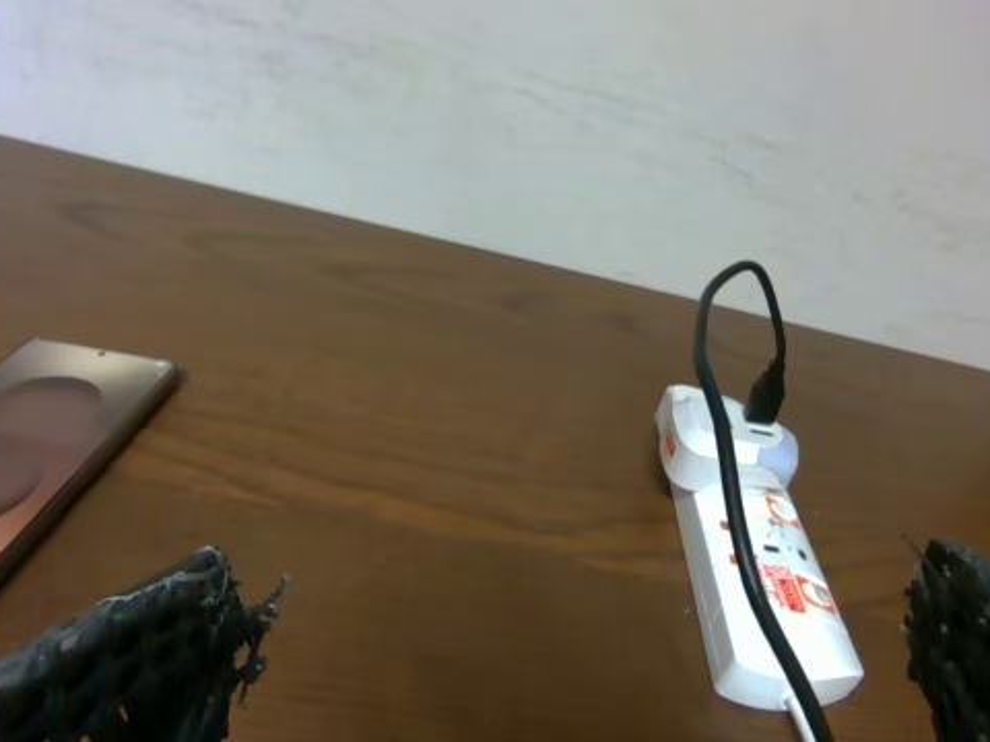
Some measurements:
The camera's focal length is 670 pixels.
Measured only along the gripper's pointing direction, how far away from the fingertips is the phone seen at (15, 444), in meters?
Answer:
0.172 meters
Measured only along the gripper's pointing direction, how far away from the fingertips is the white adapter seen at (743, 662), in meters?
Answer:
0.124 meters
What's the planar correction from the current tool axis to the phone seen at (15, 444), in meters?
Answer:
left by 0.236 meters / down by 0.077 meters
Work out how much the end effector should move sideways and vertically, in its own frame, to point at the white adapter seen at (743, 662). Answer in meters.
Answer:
right by 0.073 meters / down by 0.149 meters
